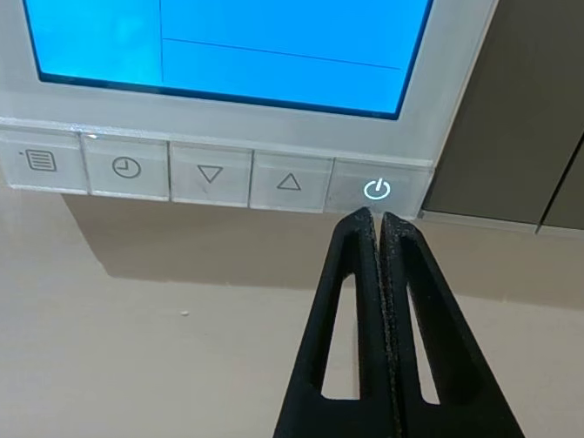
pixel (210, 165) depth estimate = 4 inches
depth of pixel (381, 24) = 4 inches
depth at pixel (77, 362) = 7 inches
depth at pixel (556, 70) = 4 inches
